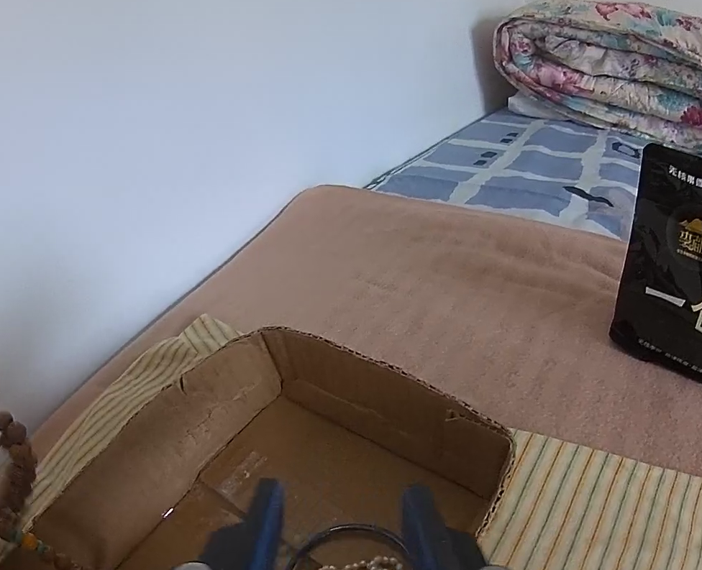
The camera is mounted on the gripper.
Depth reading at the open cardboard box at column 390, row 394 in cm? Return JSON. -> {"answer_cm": 21.6}
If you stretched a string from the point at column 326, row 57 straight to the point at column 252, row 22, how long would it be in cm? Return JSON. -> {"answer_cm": 13.3}
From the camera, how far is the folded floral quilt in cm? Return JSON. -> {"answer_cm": 71.1}
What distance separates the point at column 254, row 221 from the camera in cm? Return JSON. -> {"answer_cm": 51.2}
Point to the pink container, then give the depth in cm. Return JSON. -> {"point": null, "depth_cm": null}
